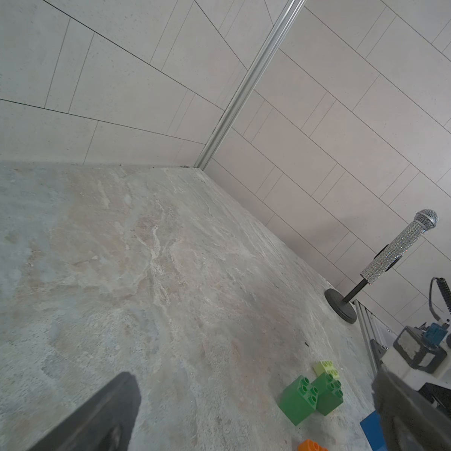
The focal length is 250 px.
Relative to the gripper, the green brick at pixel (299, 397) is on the right.
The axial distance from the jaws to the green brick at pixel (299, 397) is 13 centimetres.
